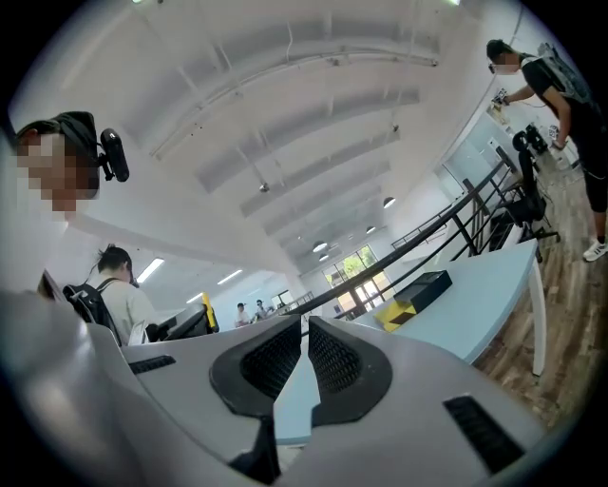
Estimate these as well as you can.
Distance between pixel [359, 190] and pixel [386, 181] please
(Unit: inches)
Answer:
Looks like 62 in.
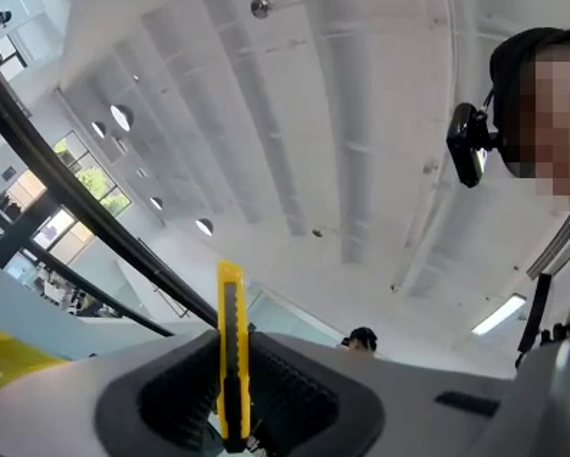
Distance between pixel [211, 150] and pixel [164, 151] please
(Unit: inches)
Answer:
Looks like 84 in.
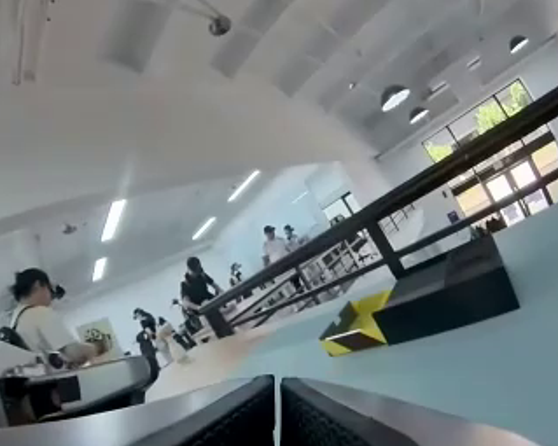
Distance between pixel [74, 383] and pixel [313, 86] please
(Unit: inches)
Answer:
Looks like 219 in.
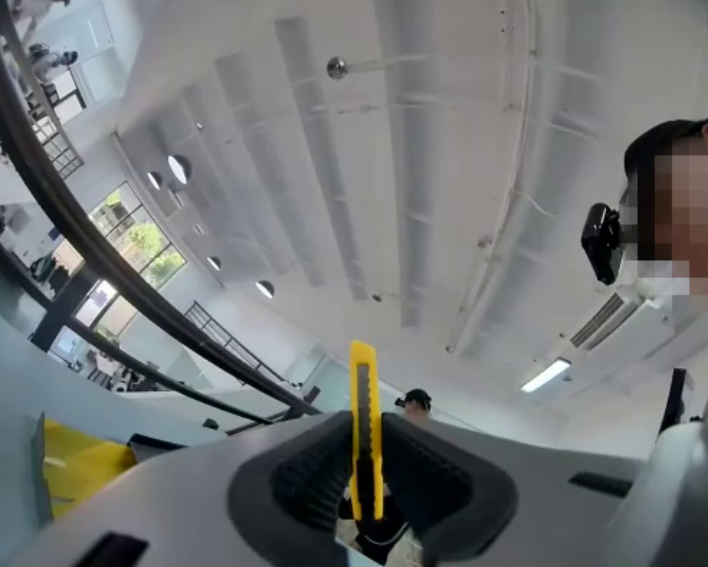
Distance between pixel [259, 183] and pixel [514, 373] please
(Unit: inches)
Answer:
Looks like 255 in.
